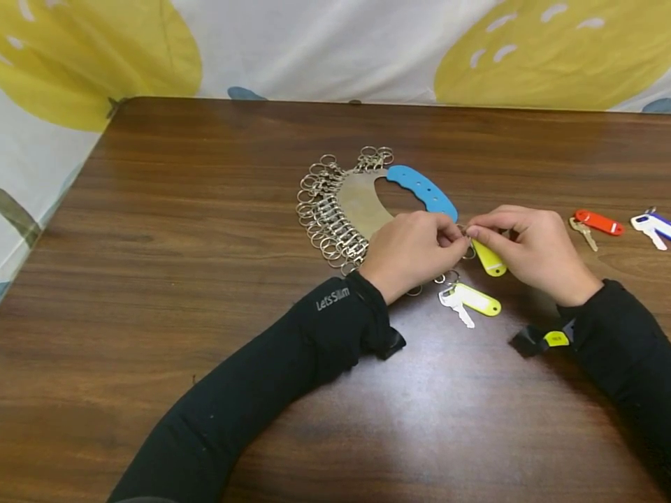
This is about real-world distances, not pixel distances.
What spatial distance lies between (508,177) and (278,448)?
440 mm

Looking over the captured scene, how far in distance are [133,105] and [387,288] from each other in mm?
539

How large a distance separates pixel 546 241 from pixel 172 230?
0.417 m

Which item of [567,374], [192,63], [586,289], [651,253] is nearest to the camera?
[586,289]

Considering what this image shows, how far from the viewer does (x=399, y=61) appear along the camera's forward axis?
0.468 m

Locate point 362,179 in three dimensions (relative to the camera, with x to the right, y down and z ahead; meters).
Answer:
(0.036, -0.106, 0.478)

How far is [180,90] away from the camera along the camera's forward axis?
1.861 ft

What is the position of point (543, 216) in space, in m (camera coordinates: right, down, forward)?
(0.188, -0.035, 0.314)

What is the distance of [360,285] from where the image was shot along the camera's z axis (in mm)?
313

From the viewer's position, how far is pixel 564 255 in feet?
1.001

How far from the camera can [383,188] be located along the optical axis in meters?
0.470

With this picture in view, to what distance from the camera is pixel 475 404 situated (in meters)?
0.333

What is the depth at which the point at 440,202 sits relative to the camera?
451mm

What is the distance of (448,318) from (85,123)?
572 mm

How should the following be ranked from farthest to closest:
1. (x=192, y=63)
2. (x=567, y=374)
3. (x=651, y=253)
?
(x=192, y=63)
(x=651, y=253)
(x=567, y=374)

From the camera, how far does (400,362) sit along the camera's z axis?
1.177 ft

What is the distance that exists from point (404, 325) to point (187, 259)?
0.266 m

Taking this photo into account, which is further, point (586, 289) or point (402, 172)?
point (402, 172)

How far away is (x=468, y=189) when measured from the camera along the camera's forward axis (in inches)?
18.19

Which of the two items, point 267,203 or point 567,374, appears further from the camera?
point 267,203

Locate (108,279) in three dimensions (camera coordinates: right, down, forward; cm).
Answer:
(-26.0, 3.5, 43.1)

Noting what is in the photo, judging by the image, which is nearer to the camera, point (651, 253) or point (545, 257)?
point (545, 257)

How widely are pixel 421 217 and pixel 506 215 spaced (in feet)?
0.277
